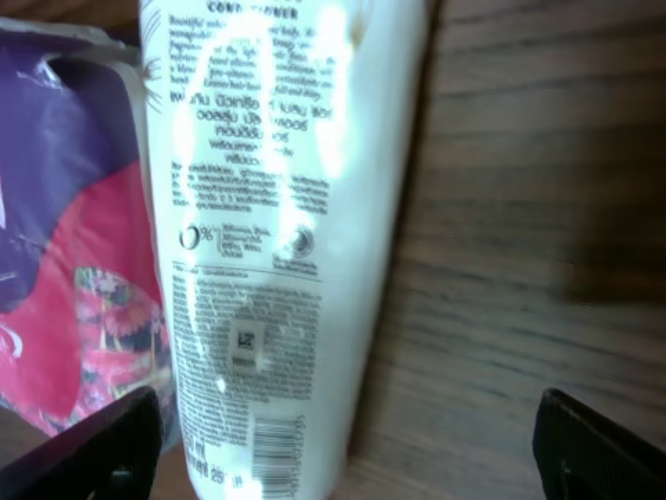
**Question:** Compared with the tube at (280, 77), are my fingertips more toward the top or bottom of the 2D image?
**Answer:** bottom

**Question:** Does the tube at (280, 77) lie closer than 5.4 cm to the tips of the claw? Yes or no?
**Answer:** no

